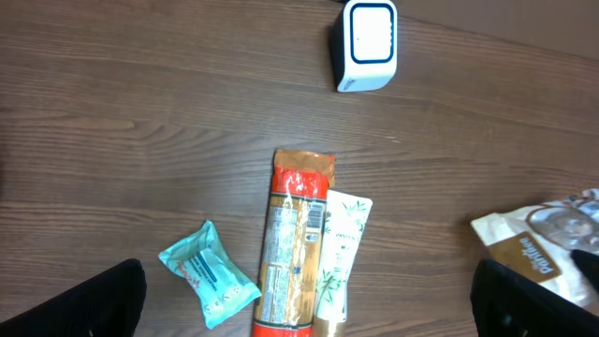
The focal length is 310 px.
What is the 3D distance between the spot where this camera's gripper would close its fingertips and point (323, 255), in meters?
0.376

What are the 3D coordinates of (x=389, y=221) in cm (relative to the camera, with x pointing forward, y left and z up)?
(51.6, -15.0, -8.8)

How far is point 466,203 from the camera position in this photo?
0.556 metres

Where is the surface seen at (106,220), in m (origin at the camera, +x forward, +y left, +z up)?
(0.416, 0.269, -0.070)

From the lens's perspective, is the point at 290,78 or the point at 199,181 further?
the point at 290,78

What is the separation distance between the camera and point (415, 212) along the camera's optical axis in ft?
1.737

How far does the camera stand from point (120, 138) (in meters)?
0.432

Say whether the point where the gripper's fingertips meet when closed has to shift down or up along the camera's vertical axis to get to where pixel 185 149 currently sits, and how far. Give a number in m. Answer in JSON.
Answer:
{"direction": "up", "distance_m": 0.064}

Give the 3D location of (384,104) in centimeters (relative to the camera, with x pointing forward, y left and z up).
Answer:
(53.8, -14.7, 11.6)

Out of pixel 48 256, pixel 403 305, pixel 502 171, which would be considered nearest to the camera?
pixel 48 256

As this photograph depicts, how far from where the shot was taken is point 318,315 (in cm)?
43.5

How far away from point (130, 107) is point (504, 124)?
0.669 m

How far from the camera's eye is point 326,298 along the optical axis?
437 millimetres

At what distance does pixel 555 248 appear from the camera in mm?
446

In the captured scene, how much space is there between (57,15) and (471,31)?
28.03 inches

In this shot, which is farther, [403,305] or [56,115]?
[403,305]

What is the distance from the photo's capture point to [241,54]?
1.599 ft

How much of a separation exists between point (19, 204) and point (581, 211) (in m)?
0.794

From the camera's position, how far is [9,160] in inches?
15.65

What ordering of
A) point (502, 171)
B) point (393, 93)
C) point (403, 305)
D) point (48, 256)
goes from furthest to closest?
point (502, 171), point (393, 93), point (403, 305), point (48, 256)

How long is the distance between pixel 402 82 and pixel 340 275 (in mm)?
355

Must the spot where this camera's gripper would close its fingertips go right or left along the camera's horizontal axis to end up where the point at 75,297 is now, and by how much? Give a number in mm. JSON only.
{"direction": "left", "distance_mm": 53}

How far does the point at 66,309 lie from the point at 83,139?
1.439 feet

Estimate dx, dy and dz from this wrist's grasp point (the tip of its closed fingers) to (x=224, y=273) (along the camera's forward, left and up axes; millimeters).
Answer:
(317, 104, -108)

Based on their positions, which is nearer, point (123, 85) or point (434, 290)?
point (123, 85)

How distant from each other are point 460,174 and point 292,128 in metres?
0.324

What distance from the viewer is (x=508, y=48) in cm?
62.1
